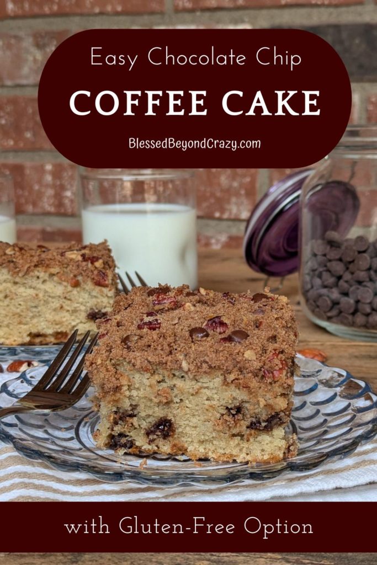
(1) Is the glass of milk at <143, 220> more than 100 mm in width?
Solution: no
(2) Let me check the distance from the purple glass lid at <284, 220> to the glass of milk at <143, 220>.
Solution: 89 mm
